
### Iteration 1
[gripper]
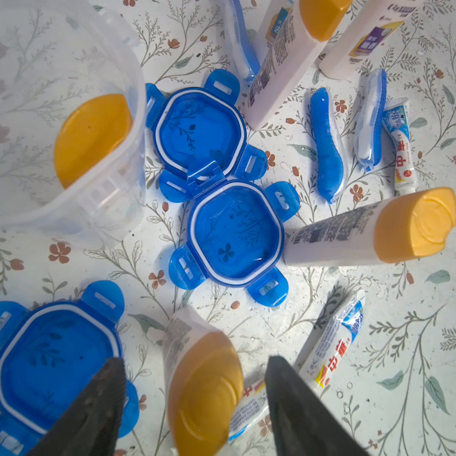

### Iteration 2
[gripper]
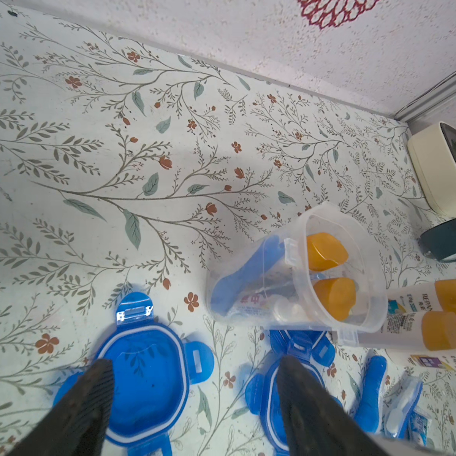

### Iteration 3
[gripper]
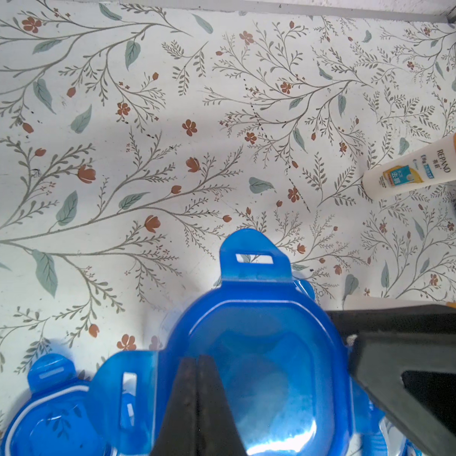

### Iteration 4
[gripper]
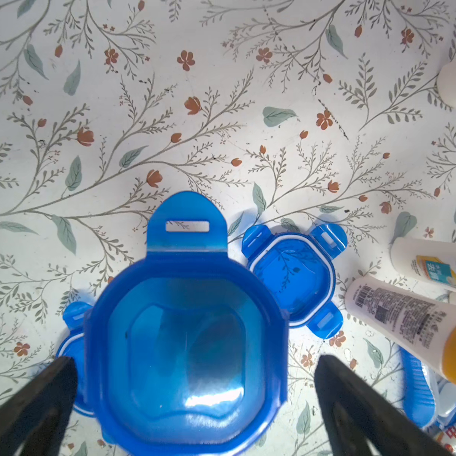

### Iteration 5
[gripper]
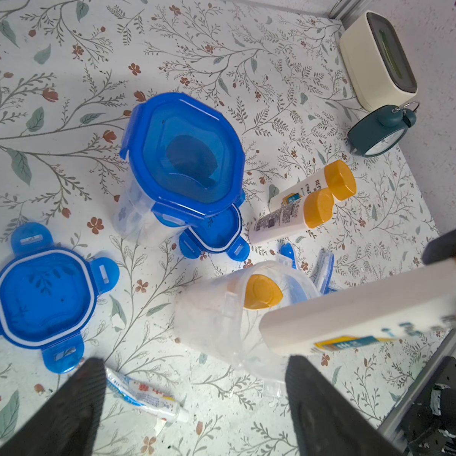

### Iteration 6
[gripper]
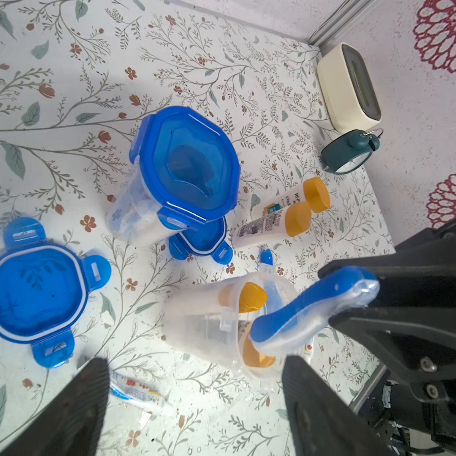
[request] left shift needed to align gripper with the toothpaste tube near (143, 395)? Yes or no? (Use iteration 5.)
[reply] Yes
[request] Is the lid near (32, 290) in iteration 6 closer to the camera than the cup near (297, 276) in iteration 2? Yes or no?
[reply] No
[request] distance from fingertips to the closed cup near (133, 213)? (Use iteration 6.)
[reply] Around 6.1 in
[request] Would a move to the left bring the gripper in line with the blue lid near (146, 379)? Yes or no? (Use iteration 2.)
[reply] Yes
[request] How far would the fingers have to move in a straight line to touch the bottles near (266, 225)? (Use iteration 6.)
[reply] Around 9.8 in
